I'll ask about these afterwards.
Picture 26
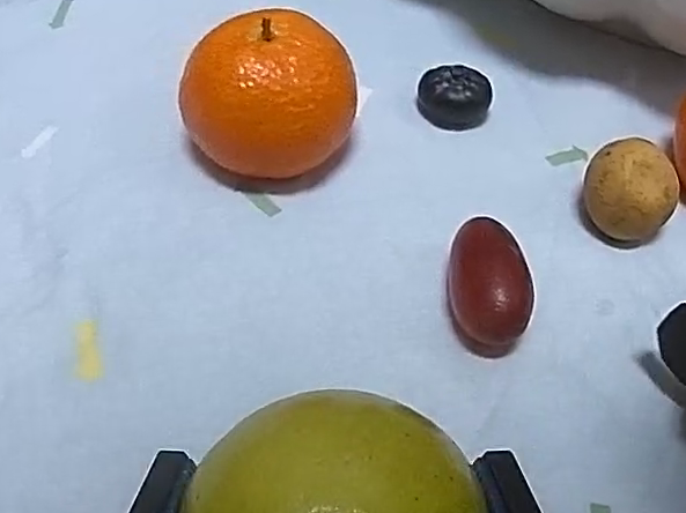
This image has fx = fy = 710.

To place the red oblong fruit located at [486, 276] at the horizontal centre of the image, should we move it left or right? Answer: left
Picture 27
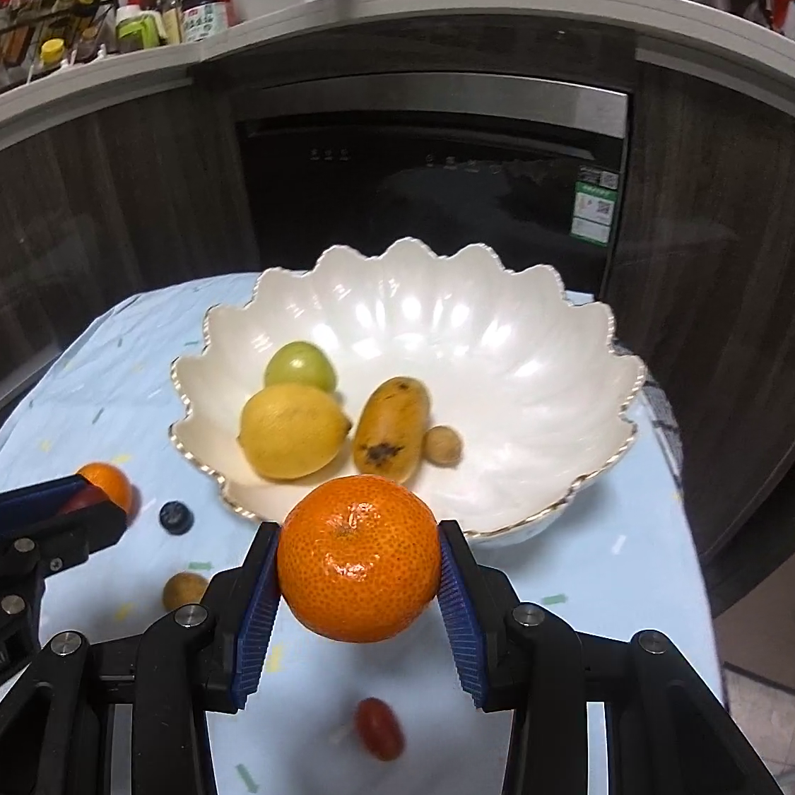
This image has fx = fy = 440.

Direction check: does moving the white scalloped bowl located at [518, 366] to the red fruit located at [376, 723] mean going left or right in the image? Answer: left
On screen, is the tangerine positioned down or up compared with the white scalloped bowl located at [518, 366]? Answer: down
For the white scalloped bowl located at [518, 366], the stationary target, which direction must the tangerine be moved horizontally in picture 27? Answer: right
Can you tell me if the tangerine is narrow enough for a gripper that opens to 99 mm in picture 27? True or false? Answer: true
